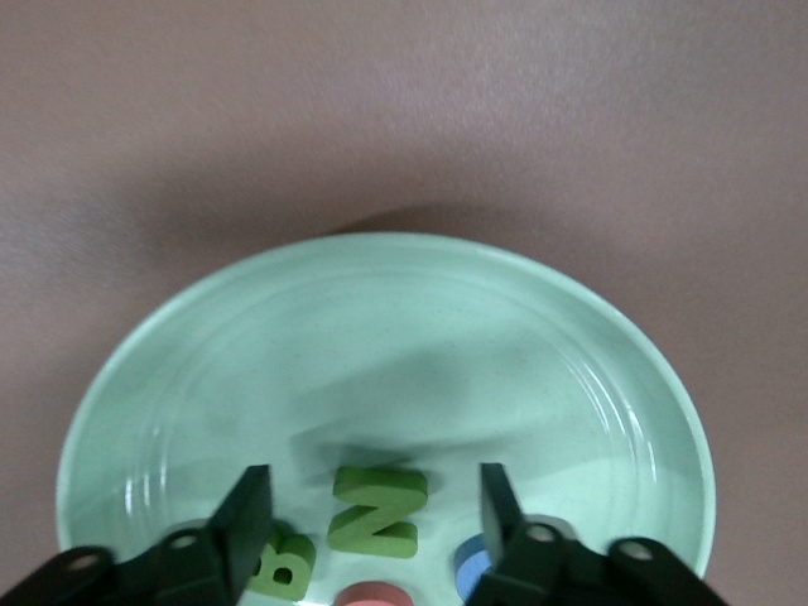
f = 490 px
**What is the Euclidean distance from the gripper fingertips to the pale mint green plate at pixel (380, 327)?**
2.1 in

